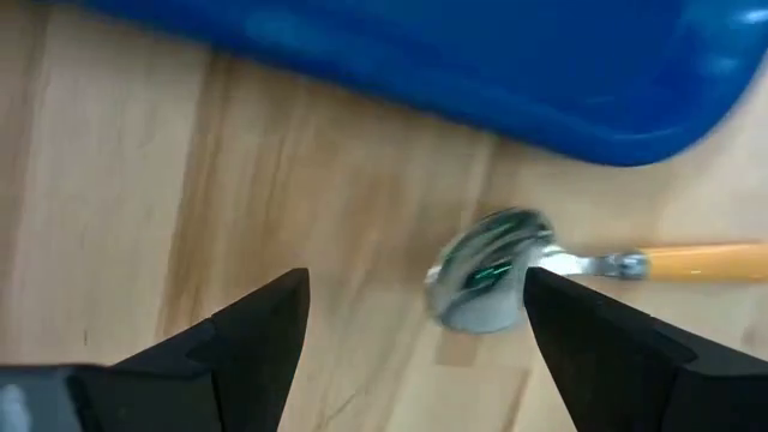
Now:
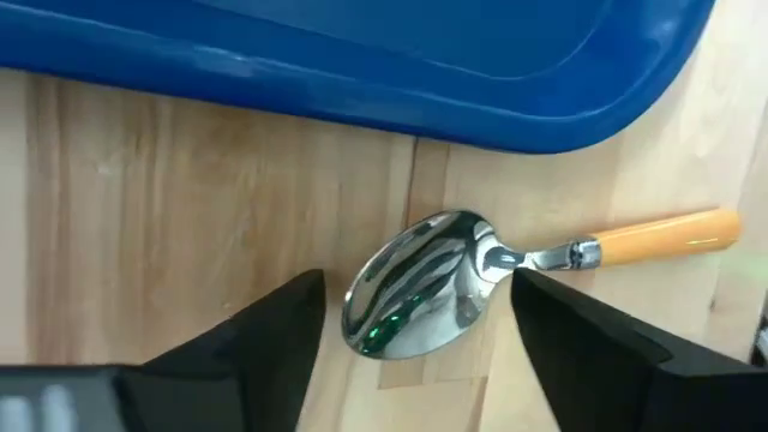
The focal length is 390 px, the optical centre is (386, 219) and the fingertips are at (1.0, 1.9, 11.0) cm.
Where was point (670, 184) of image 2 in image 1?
[718, 212]
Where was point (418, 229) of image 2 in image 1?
[489, 223]
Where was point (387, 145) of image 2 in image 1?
[472, 143]
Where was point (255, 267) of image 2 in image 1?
[346, 238]
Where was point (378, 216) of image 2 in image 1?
[456, 206]
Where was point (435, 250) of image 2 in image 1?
[500, 244]
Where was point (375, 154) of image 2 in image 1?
[461, 150]
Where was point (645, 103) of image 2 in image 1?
[701, 130]
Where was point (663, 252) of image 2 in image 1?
[705, 277]
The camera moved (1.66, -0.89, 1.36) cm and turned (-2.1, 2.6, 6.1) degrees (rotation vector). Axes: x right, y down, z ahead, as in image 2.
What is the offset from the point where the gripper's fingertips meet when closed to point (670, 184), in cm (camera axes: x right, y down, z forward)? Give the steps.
Same point in image 1: (718, 212)
Lens distortion: small
Corrected for the turn = (718, 212) rotated by (2.1, -2.6, -6.1) degrees = (686, 165)
Parallax in y = 165 - 184 = -19 px
Pixels from centre = 165 - 219 = -54 px
Depth = (focal length · move down - pixels from centre · move ahead) / parallax = (390 · (-0.89) - (-54) · 1.36) / (-19) = (-347.1 - (-73.44)) / (-19) = -273.66 / (-19) = 14.4 cm
Right of the camera = (x - centre x) · depth / focal length = (670 - 386) · 14.4 / 390 = 10.5 cm
Down from the camera = (y - centre y) · depth / focal length = (184 - 219) · 14.4 / 390 = -1.3 cm
Offset = (right, down, depth) - fingertips = (10.5, -1.3, 14.4) - (1.0, 1.9, 11.0) = (9.5, -3.2, 3.4) cm
Between the fingers? no
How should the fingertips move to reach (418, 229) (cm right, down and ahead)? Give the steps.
Same point in image 1: (489, 223)
Lens distortion: small
Corrected for the turn = (489, 223) rotated by (2.1, -2.6, -6.1) degrees = (469, 199)
Parallax in x = 469 - 418 = 51 px
Pixels from centre = 469 - 386 = 83 px
Depth = (focal length · move right - pixels from centre · move ahead) / parallax = (390 · 1.66 - 83 · 1.36) / 51 = (647.4 - 112.88) / 51 = 534.52 / 51 = 10.5 cm
Right of the camera = (x - centre x) · depth / focal length = (418 - 386) · 10.5 / 390 = 0.9 cm
Down from the camera = (y - centre y) · depth / focal length = (229 - 219) · 10.5 / 390 = 0.3 cm
Offset = (right, down, depth) - fingertips = (0.9, 0.3, 10.5) - (1.0, 1.9, 11.0) = (-0.1, -1.6, -0.5) cm
Between the fingers? maybe
